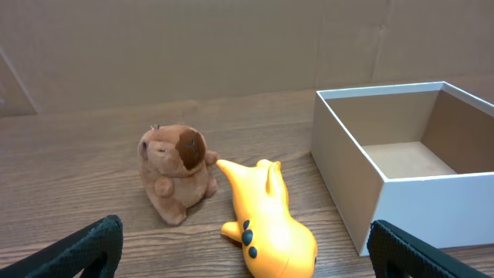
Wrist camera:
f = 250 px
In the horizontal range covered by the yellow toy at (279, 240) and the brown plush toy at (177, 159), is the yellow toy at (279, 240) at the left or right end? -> right
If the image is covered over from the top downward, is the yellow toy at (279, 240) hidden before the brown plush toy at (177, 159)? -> no
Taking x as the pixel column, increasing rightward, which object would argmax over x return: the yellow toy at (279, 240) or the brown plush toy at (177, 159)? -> the yellow toy
